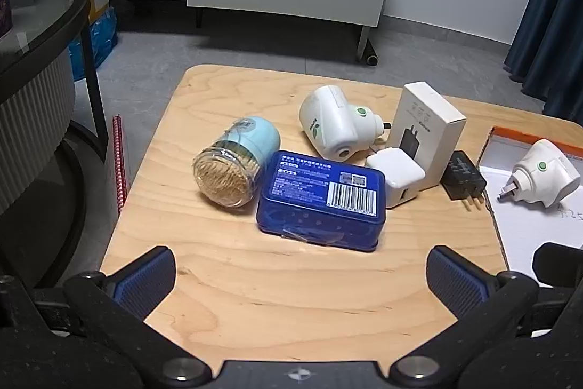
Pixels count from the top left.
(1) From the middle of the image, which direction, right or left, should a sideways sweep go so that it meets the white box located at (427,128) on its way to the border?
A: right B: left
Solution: A
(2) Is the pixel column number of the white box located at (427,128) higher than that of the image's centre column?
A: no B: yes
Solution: B
